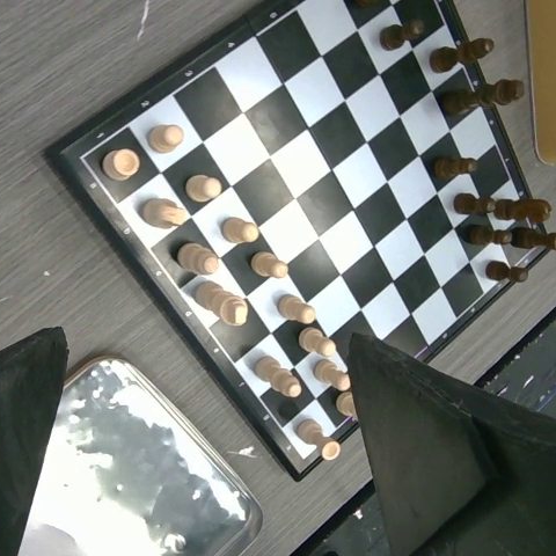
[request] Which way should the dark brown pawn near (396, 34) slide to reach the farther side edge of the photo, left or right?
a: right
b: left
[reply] b
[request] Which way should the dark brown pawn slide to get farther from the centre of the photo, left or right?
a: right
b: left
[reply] a
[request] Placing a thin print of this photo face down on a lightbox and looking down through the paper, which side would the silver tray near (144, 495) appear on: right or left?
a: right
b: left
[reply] a
